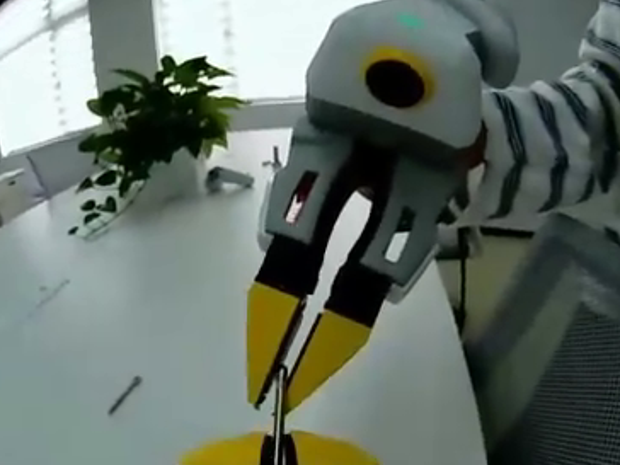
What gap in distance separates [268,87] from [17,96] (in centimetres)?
267.4

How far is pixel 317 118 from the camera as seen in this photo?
0.535 ft

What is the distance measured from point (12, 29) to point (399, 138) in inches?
167.51

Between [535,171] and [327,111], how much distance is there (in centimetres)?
16.5

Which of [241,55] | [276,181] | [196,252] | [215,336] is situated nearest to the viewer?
[276,181]

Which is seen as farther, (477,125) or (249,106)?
(249,106)

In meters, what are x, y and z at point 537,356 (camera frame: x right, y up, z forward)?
(0.210, -0.104, 0.267)

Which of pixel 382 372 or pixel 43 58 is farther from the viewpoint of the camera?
pixel 43 58

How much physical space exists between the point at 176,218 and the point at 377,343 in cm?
52.3

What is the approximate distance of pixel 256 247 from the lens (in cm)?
56.5

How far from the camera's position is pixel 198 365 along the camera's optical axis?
1.059 feet

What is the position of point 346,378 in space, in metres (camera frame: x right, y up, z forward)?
(0.035, -0.130, 0.304)

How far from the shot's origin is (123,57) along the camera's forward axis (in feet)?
7.49

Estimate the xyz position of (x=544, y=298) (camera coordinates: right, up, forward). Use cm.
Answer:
(21.1, -5.2, 27.0)

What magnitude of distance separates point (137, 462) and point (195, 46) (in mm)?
2646

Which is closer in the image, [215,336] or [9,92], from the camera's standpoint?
[215,336]

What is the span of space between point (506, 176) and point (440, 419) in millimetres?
195

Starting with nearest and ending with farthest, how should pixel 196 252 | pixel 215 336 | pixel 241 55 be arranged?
pixel 215 336 < pixel 196 252 < pixel 241 55

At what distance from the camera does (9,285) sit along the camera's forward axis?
0.48 metres

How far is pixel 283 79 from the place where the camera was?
2.31m

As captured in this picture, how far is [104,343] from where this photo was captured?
349 millimetres

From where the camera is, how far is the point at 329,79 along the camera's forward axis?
13.6 centimetres

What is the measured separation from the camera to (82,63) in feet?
7.97
